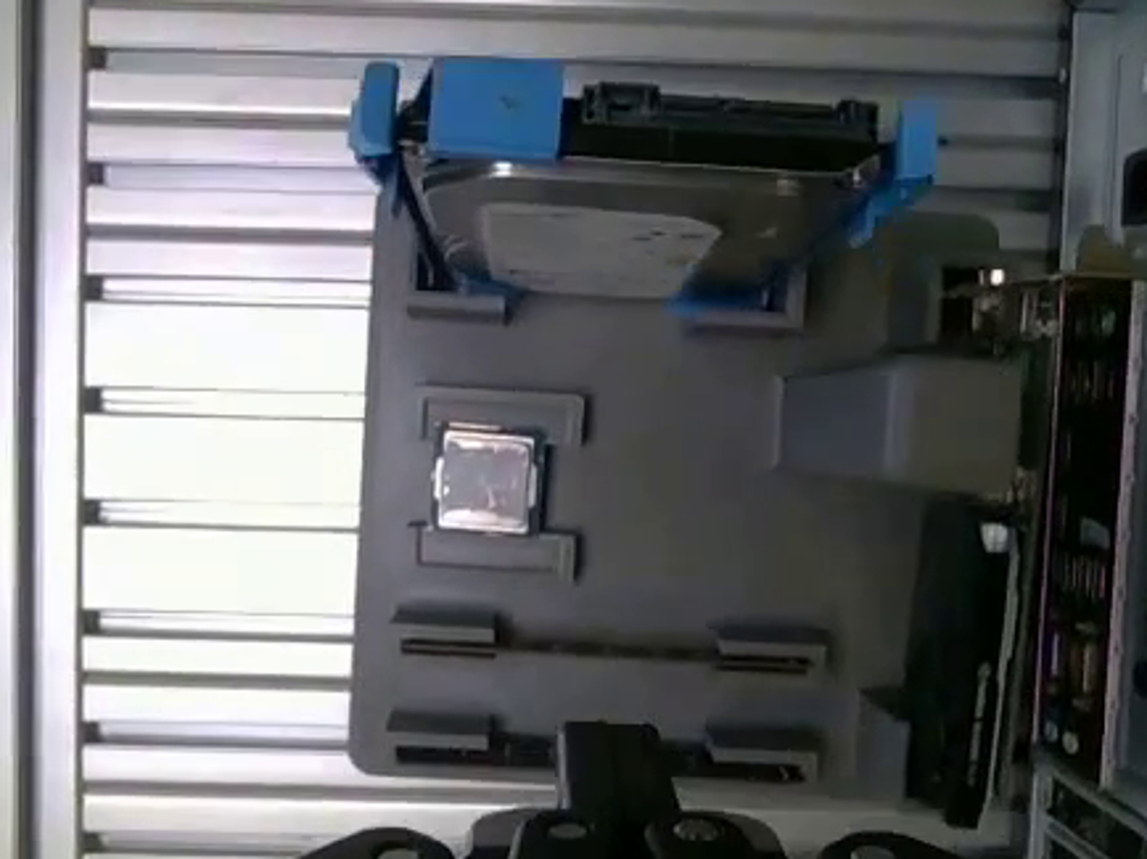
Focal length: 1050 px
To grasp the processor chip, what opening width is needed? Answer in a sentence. A grasp on the processor chip requires a jaw opening of about 3.5 cm.
